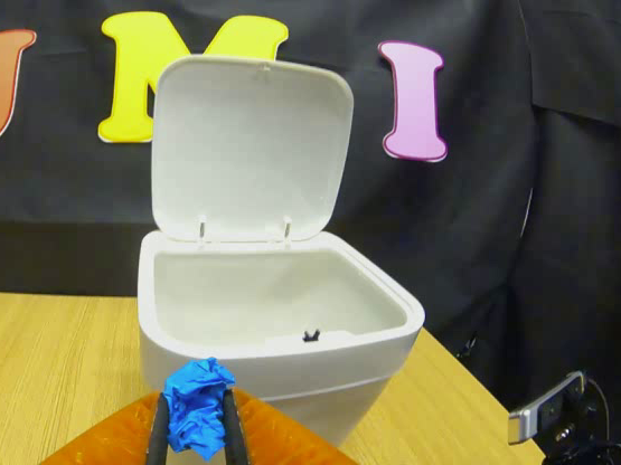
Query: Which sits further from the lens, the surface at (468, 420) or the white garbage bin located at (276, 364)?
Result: Probably the surface at (468, 420).
